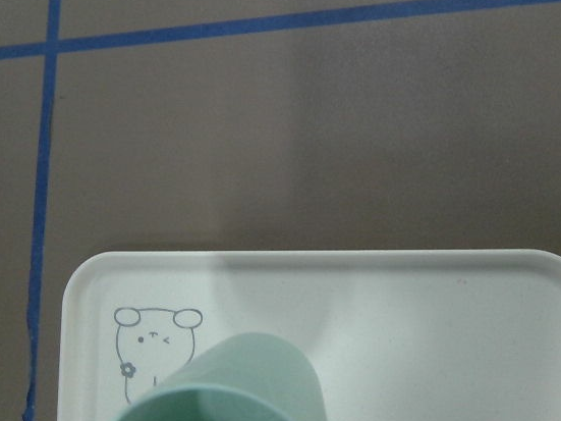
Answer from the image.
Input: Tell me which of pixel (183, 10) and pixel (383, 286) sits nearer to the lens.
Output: pixel (383, 286)
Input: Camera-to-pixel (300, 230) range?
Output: 11 inches
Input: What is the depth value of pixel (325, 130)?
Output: 12 inches
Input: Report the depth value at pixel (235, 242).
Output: 12 inches
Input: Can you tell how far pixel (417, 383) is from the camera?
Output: 10 inches
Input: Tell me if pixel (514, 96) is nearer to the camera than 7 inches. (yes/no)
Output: no
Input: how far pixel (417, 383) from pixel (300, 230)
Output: 4 inches
